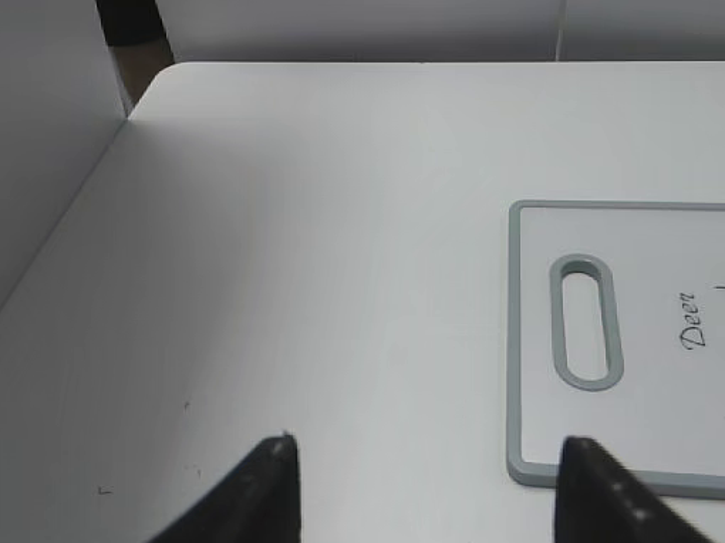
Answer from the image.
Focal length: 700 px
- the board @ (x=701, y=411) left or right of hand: right
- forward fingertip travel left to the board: 24.8cm
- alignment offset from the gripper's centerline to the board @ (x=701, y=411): right: 15.8cm / down: 12.3cm
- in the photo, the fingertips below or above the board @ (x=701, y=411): below
